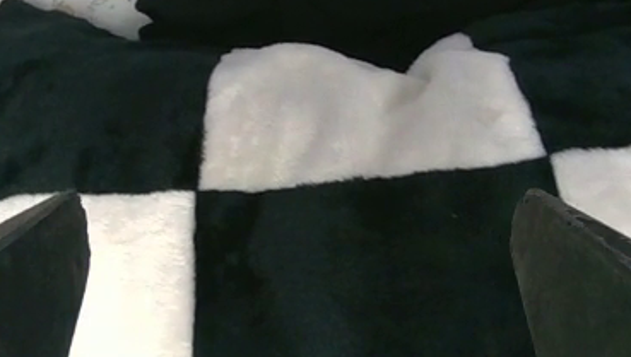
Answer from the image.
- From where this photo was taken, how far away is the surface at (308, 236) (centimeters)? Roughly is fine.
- Roughly 30cm from the viewpoint.
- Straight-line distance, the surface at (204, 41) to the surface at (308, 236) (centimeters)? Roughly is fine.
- About 14cm apart.
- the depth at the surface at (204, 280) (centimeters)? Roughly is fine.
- Roughly 30cm from the viewpoint.
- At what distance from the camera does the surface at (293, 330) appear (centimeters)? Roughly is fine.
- Looks like 29cm.
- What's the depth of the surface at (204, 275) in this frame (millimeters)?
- That's 301mm.
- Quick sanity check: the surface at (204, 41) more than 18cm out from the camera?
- Yes
